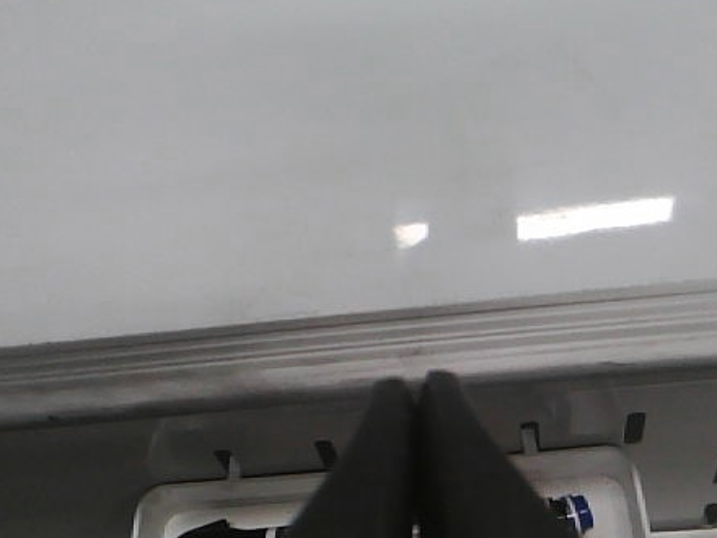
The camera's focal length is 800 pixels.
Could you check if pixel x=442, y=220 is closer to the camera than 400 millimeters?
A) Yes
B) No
A
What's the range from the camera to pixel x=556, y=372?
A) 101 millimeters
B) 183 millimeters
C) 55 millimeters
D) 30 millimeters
B
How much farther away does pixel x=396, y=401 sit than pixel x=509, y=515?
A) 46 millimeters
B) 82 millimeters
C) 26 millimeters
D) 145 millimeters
C
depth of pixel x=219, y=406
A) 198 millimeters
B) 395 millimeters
A
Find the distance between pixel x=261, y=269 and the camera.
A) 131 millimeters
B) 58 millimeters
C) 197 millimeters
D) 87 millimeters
C
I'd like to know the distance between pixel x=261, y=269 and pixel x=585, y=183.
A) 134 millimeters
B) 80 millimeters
B
